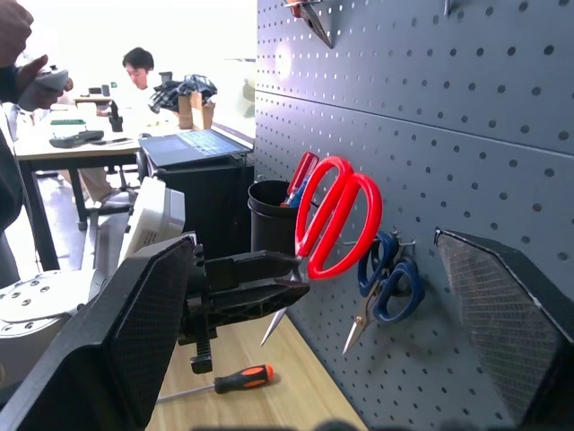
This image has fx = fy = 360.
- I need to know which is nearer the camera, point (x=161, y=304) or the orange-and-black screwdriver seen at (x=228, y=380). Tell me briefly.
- Point (x=161, y=304) is closest.
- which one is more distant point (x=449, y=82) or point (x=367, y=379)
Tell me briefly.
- Point (x=367, y=379), I'd say.
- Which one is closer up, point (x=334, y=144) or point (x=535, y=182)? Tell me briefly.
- Point (x=535, y=182) is closer to the camera.
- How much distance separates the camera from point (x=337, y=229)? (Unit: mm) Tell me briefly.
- Roughly 228 mm from the viewpoint.
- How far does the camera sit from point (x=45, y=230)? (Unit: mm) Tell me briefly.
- Depth: 1287 mm.
